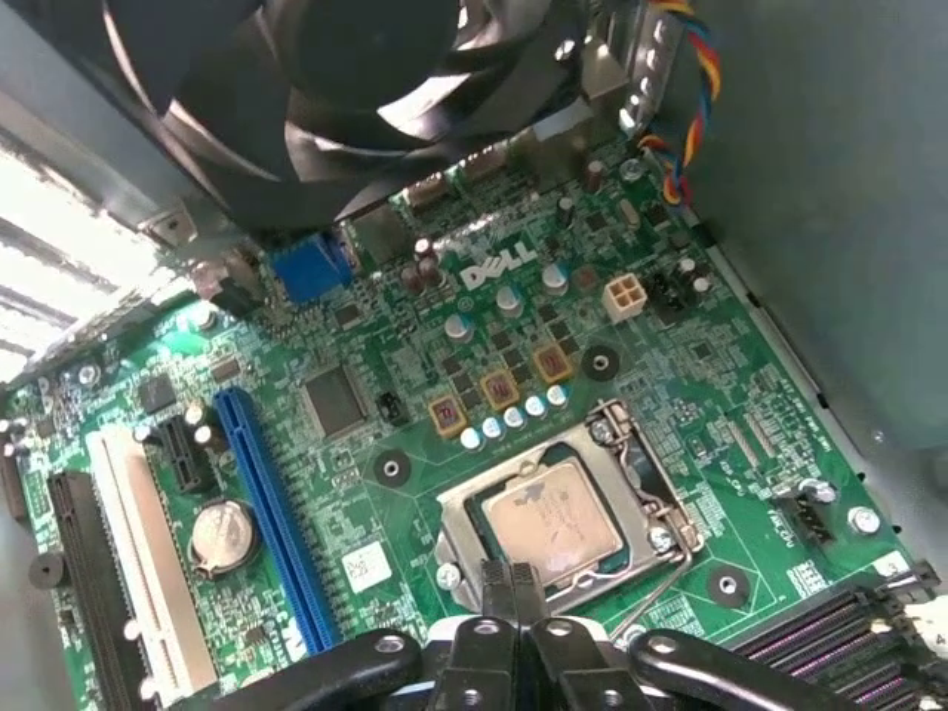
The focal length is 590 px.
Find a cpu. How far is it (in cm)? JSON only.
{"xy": [551, 516], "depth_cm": 17.3}
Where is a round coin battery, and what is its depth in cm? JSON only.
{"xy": [224, 538], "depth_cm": 18.2}
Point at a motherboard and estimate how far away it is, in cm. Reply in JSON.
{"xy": [446, 341], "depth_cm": 19.7}
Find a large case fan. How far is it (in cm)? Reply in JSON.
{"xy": [357, 89], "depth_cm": 11.9}
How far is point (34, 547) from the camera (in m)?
0.196
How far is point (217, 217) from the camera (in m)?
0.173
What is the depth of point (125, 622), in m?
0.176
